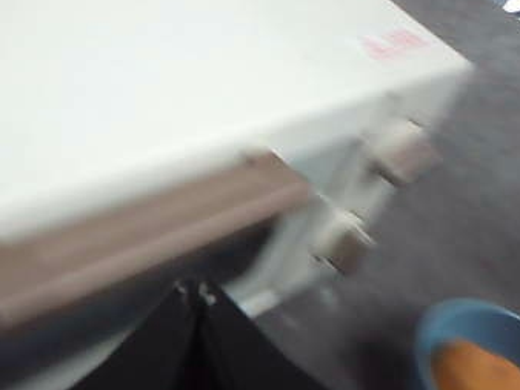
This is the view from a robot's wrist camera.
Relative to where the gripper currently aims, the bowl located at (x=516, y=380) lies nineteen centimetres right and twenty centimetres down.
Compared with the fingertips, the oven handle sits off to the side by two centimetres left.
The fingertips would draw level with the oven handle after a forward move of eleven centimetres.
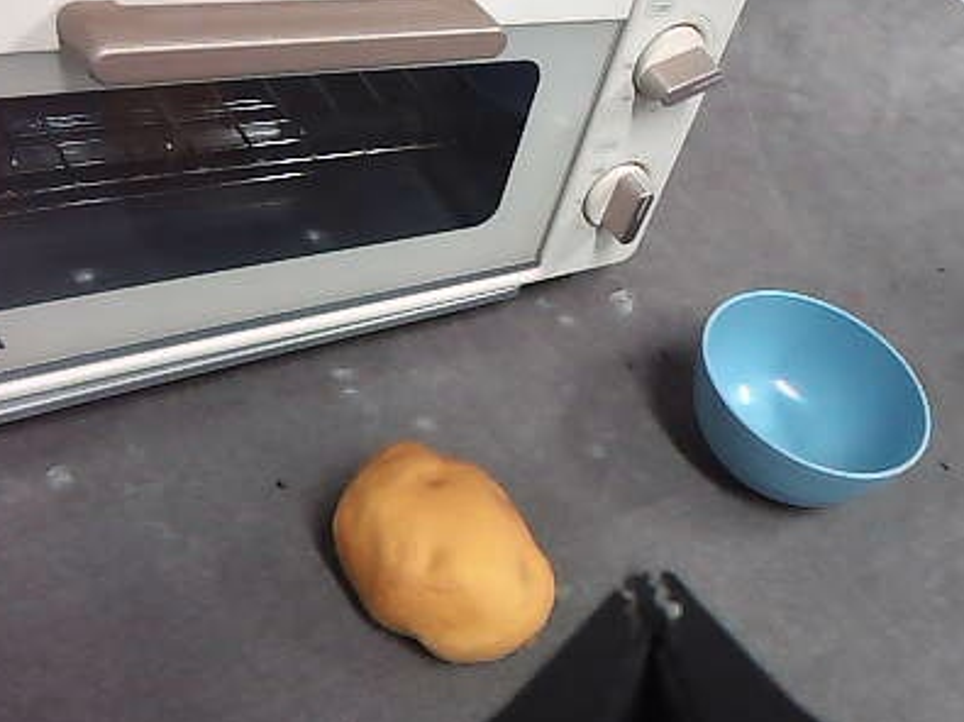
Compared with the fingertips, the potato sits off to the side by eight centimetres left.
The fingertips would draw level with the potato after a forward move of twenty-five centimetres.
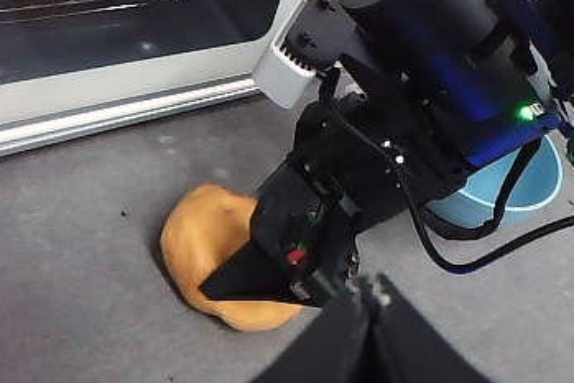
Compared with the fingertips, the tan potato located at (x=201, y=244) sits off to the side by nine centimetres left.
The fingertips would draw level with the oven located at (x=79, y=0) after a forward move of twenty-nine centimetres.
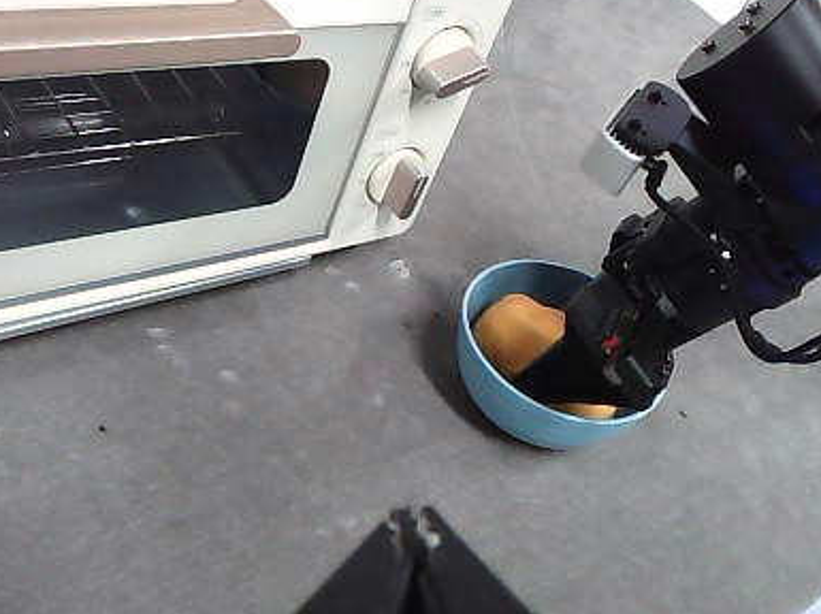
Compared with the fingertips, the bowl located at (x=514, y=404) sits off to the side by five centimetres right.
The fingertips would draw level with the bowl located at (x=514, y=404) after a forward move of thirty-five centimetres.
